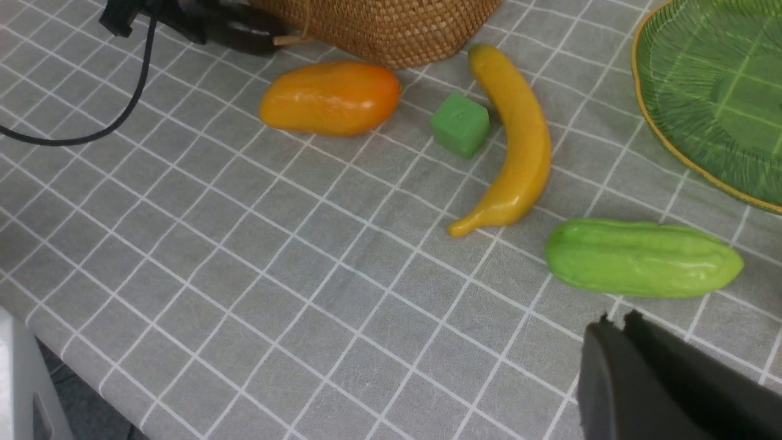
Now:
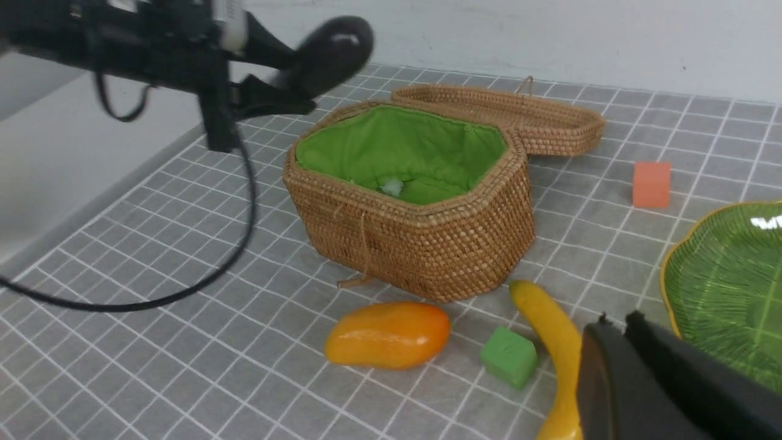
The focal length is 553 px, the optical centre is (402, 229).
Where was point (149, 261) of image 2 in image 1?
[53, 10]
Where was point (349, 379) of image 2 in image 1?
[288, 146]
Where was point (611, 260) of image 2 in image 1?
[582, 27]
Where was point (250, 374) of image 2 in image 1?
[177, 136]
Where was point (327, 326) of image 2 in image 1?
[263, 89]
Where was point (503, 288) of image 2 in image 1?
[461, 55]
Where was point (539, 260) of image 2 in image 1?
[503, 25]
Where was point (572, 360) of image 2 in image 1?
[526, 128]
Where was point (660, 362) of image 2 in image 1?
on the gripper
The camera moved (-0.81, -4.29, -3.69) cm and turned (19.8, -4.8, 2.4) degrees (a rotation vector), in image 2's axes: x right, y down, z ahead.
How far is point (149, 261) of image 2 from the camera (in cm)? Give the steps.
Same point in image 1: (53, 10)
Lens distortion: small
With the camera's turn undone = (53, 10) rotated by (-19.8, 4.8, -2.4) degrees = (130, 229)
Parallax in y = 229 − 261 = -32 px
Pixels from centre = 229 − 229 = 0 px
Depth = (focal length × move down − pixels from centre × move ahead) ÷ parallax = (553 × (-4.29) − 0 × (-3.69)) ÷ (-32) = (-2372.37 − 0) ÷ (-32) = -2372.37 ÷ (-32) = 74.1 cm
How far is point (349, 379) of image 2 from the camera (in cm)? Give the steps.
Same point in image 1: (288, 146)
Lens distortion: small
With the camera's turn undone = (288, 146) rotated by (-19.8, 4.8, -2.4) degrees = (336, 343)
Parallax in y = 343 − 379 = -36 px
Pixels from centre = 343 − 229 = 114 px
Depth = (focal length × move down − pixels from centre × move ahead) ÷ parallax = (553 × (-4.29) − 114 × (-3.69)) ÷ (-36) = (-2372.37 − (-420.66)) ÷ (-36) = -1951.71 ÷ (-36) = 54.2 cm
